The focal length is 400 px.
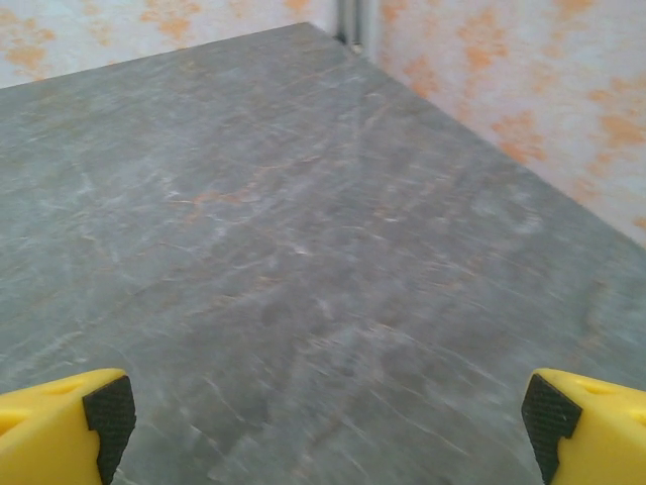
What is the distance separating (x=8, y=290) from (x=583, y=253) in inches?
12.41

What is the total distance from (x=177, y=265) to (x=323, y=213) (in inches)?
3.56

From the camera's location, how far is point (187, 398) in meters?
0.17

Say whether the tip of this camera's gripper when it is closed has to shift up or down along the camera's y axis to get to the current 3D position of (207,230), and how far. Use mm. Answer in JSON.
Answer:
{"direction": "up", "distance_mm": 40}

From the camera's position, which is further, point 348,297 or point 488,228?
point 488,228

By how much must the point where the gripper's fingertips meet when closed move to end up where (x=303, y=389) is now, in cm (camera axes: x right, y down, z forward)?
(-1.1, 3.0, 7.6)

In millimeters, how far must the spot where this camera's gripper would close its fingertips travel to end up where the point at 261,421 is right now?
83

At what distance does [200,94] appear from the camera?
35.8 centimetres

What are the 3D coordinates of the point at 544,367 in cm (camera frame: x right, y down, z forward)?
(9.6, 5.6, 17.3)

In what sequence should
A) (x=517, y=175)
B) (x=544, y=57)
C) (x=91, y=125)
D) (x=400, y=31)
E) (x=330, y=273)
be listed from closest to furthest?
(x=330, y=273) < (x=517, y=175) < (x=544, y=57) < (x=91, y=125) < (x=400, y=31)

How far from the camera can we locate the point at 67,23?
14.81 inches

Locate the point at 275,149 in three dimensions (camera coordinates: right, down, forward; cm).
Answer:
(-3.9, -6.7, 29.4)

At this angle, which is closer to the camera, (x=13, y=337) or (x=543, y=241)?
(x=13, y=337)

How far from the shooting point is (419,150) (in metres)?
0.29

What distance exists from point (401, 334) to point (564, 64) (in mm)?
238

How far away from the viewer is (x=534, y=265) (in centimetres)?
21.2

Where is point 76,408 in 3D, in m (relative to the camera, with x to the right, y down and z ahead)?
(-0.047, 0.032, 0.074)

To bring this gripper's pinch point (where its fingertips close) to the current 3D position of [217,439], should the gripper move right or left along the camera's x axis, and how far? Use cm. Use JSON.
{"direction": "left", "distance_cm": 4.4}

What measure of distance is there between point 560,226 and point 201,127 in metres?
0.27

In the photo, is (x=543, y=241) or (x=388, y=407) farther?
(x=543, y=241)

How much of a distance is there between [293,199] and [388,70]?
0.30m

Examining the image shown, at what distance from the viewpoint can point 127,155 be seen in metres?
0.29

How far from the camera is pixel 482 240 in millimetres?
225

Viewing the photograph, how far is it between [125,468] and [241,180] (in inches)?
6.92

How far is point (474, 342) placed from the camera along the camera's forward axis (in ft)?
0.60

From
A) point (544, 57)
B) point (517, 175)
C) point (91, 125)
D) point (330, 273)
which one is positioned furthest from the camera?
point (91, 125)

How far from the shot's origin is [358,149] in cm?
29.1
